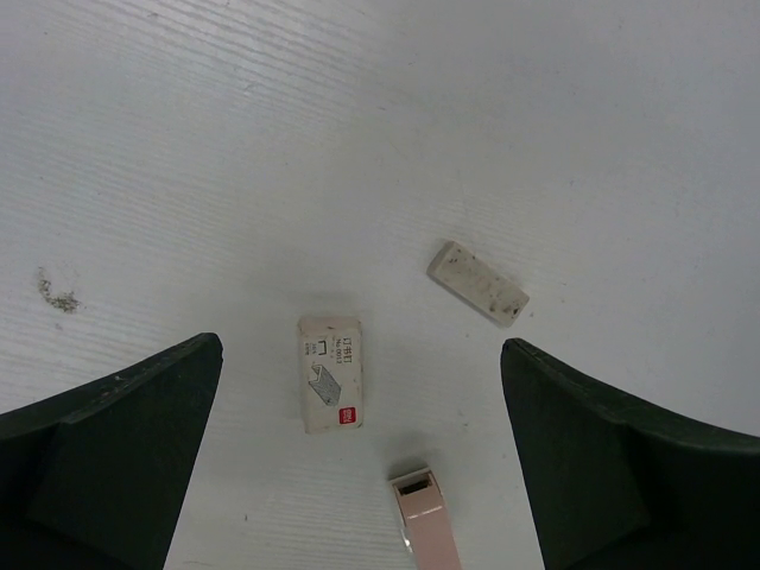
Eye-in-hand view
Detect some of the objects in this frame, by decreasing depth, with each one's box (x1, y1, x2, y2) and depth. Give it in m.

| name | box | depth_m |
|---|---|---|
| beige eraser | [428, 241, 530, 327] | 0.230 |
| small white box | [298, 317, 363, 433] | 0.228 |

